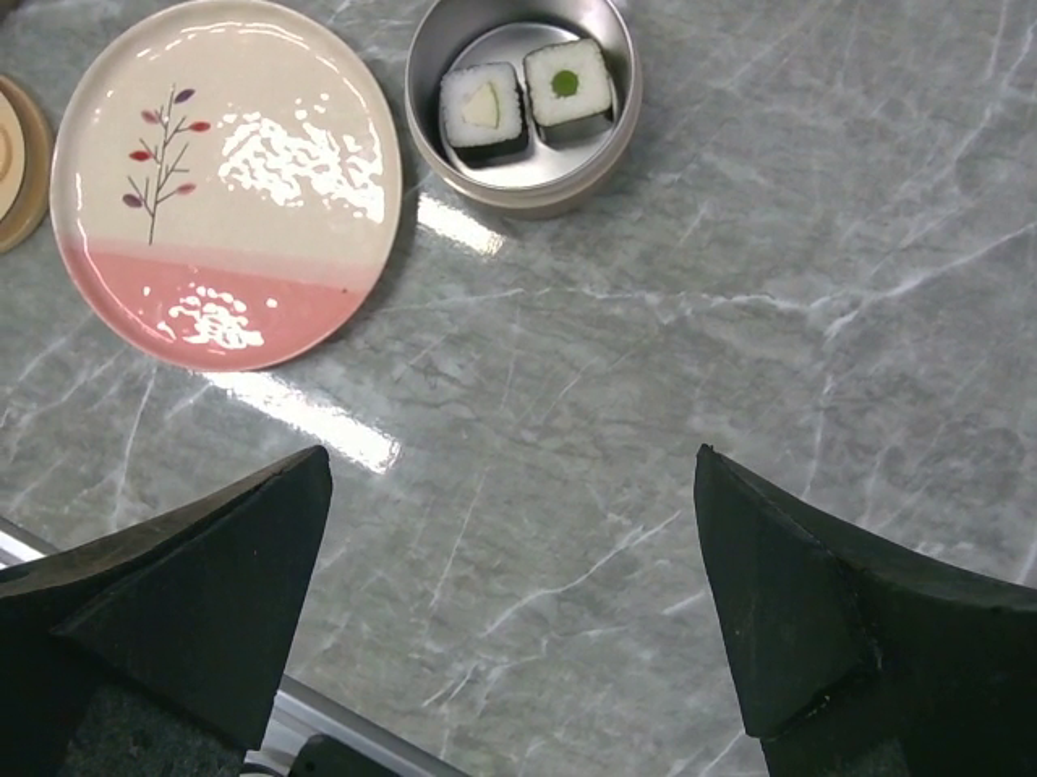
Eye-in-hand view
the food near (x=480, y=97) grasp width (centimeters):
4
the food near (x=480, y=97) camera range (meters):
0.32
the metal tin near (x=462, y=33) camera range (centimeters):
33
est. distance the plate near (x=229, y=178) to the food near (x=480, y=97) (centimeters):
15
